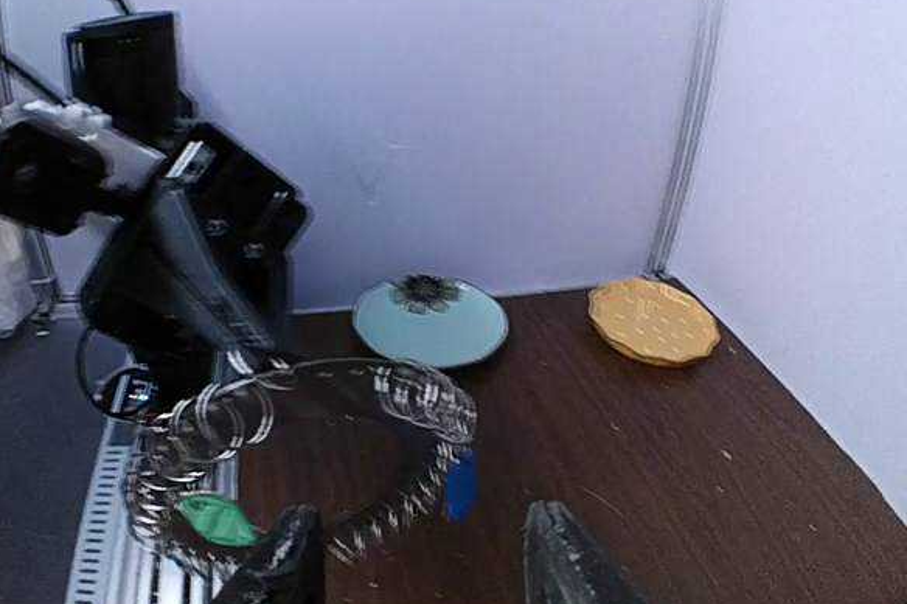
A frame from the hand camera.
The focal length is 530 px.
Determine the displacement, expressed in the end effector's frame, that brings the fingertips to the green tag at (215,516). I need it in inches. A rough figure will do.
It's 3 in left, 2 in down and 2 in forward in the gripper's frame.
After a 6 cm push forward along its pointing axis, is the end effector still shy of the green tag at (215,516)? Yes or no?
no
